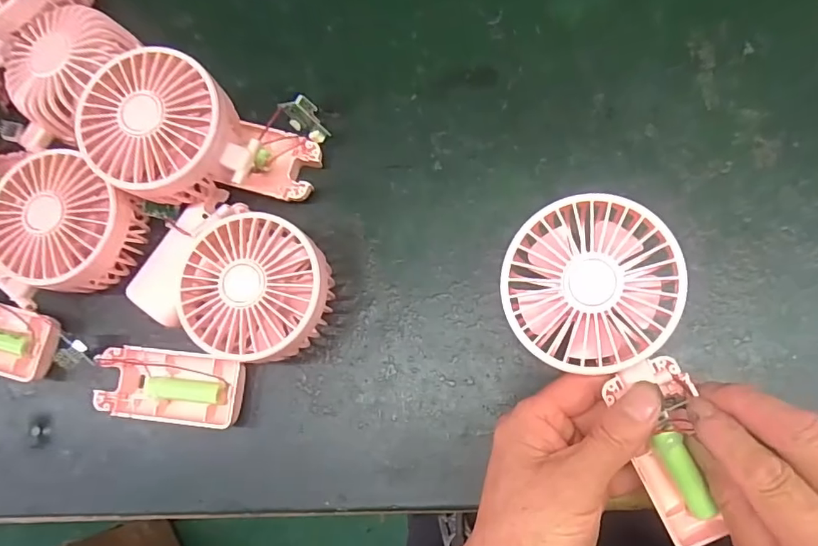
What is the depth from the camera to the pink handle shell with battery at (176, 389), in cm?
32.2
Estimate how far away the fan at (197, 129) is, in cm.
32.3
